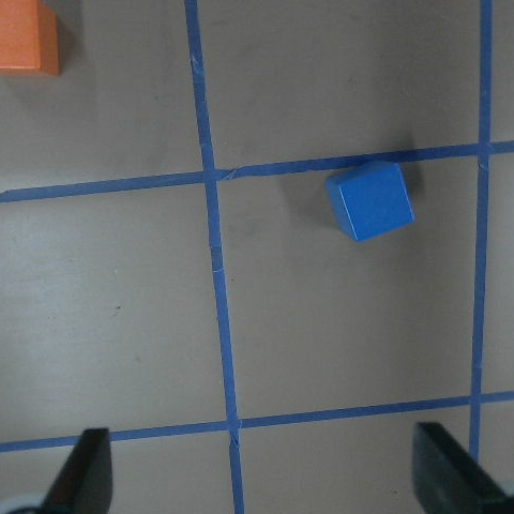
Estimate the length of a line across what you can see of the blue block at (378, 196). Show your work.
Actual size ≈ 5.7 cm
Opposite edges: (335, 213), (405, 187)
Apparent size = √((405 − 335)² + (213 − 187)²) = 75 px
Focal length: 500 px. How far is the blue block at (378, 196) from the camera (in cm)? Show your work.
Distance = focal length × actual size / apparent size = 500 × 5.7 / 75 = 38.0 cm
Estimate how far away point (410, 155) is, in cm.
42.6
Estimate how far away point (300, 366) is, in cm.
46.8
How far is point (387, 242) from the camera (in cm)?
44.3
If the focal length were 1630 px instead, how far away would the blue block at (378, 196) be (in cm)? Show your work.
Distance = focal length × actual size / apparent size = 1630 × 5.7 / 75 = 123.9 cm
